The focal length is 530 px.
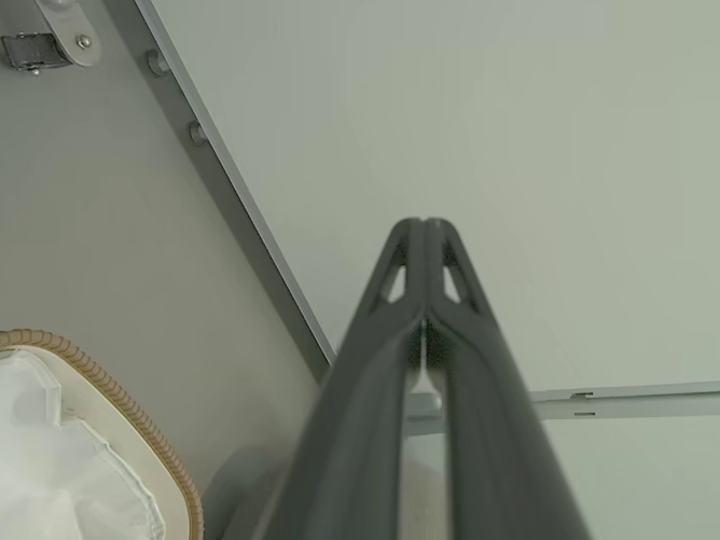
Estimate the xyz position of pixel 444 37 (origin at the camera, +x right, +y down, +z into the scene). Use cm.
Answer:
(9.6, -26.2, 55.7)

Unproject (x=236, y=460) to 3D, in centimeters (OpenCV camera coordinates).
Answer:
(-17.7, 27.6, 82.2)

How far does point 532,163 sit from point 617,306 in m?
0.28

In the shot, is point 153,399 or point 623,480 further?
point 623,480

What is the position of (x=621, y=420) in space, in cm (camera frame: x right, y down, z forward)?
(45.6, 26.3, 90.6)

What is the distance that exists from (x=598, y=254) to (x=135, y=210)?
2.021 feet

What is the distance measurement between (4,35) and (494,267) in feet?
2.08

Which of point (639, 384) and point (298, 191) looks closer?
point (298, 191)

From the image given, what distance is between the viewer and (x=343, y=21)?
57.2cm

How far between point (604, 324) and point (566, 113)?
360mm

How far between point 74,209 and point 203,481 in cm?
39.5

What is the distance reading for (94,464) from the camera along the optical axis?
1.649 feet

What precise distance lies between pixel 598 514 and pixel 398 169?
2.843 feet

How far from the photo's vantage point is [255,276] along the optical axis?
912 millimetres

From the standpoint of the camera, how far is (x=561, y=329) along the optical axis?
808 millimetres

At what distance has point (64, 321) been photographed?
1.928 ft

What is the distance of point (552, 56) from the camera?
539 mm

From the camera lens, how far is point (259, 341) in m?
0.90

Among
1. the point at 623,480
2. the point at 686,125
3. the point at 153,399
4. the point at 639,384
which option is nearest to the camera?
the point at 686,125

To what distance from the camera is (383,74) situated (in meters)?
0.60

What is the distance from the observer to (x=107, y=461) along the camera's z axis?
503 millimetres

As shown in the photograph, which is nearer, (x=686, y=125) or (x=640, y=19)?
(x=640, y=19)

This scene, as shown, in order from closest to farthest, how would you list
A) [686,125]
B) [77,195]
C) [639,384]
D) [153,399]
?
[686,125] < [77,195] < [153,399] < [639,384]
